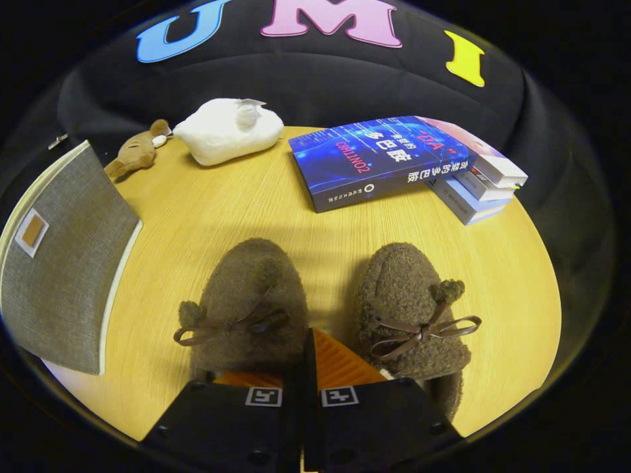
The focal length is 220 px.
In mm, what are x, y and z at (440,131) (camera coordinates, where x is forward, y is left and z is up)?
(282, -218, 209)

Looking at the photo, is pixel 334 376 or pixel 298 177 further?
pixel 298 177

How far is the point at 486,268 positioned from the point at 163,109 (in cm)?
88.8

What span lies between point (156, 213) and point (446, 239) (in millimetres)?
418

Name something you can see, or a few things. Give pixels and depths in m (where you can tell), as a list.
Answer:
- wooden table (244, 204): 0.278 m
- small brown plush toy (138, 153): 0.323 m
- white plush (228, 132): 0.285 m
- grey fabric storage box (66, 255)

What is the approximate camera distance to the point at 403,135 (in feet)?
0.929

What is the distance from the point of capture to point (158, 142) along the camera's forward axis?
0.406m

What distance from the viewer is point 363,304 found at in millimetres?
139

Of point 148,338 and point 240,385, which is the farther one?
point 148,338

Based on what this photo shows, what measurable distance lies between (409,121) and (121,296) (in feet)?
1.773

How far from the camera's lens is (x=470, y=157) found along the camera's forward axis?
0.234 metres

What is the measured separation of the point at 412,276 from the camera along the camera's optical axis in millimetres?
142

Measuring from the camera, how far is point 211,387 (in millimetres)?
58

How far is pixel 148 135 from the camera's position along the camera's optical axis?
0.383 meters

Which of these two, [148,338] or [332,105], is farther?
[332,105]

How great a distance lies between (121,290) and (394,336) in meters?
0.295

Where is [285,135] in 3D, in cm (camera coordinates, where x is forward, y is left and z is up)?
(43.7, 6.4, 26.5)

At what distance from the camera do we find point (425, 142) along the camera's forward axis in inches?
10.39
